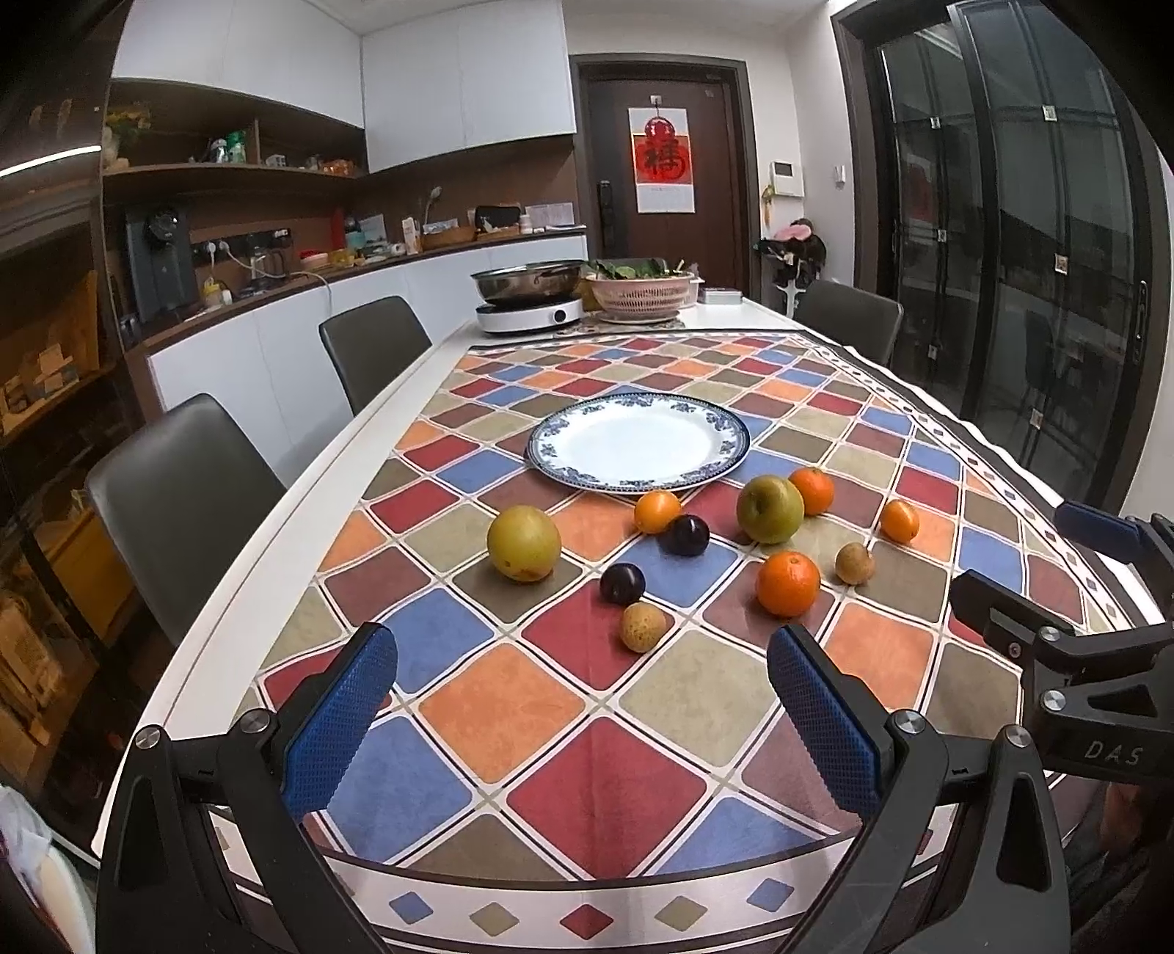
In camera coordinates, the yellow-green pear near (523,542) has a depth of 27.9 cm.
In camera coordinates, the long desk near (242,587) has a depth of 31.3 cm.
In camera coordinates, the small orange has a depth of 28.1 cm.
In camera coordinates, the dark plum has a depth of 30.0 cm.
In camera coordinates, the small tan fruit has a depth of 23.5 cm.
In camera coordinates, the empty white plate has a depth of 44.4 cm.
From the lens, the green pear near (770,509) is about 28.7 cm away.
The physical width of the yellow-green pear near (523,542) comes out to 4.8 cm.
